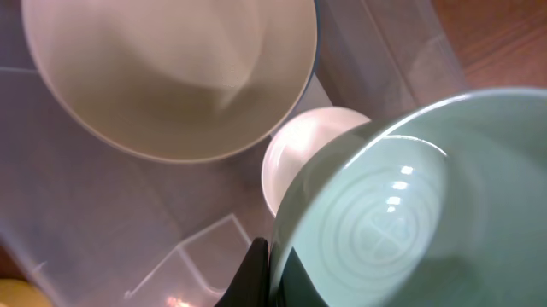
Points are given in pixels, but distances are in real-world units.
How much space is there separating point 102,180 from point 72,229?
6.4 cm

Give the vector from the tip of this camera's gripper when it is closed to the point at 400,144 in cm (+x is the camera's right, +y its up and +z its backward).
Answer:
(5.8, 3.8, -2.9)

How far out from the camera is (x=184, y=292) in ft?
1.01

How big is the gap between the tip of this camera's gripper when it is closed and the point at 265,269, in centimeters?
2.4

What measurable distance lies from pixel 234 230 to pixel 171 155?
0.13 metres

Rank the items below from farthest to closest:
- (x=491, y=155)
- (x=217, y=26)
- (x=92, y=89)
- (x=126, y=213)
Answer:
(x=126, y=213), (x=217, y=26), (x=92, y=89), (x=491, y=155)

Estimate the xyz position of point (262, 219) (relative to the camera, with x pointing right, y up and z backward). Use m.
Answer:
(-0.013, -0.071, -0.303)

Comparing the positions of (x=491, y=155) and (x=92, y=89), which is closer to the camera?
(x=491, y=155)

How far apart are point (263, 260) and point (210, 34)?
0.23m

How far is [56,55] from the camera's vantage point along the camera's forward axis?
0.20 m

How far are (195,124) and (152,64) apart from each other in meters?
0.07

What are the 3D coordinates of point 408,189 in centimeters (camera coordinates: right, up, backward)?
(6.4, -1.7, -13.1)

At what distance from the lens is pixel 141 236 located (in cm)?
29.9

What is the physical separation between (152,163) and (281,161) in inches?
5.61

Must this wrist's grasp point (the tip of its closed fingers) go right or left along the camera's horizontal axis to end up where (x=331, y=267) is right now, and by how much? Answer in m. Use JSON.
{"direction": "right", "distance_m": 0.028}

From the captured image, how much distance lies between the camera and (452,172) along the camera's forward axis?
0.14 metres

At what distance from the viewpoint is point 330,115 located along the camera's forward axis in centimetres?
24.0

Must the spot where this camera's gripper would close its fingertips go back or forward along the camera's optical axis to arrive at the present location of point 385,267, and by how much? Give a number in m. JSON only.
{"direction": "forward", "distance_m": 0.045}

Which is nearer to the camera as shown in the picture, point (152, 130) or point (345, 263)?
point (345, 263)

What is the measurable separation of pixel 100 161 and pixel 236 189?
0.475 feet

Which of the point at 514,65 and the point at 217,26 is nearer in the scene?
the point at 217,26

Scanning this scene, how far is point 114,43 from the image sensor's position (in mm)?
231

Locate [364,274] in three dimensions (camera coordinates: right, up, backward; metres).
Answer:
(0.045, -0.060, -0.138)

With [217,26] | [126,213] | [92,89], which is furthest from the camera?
[126,213]

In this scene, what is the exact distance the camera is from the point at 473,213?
138 millimetres

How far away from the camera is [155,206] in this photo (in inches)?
11.65

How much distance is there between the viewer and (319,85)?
11.32 inches
